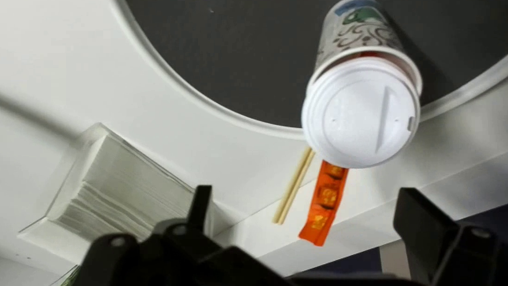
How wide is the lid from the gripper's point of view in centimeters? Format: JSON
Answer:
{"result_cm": 8.6}
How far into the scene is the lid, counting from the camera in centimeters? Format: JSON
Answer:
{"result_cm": 26.2}
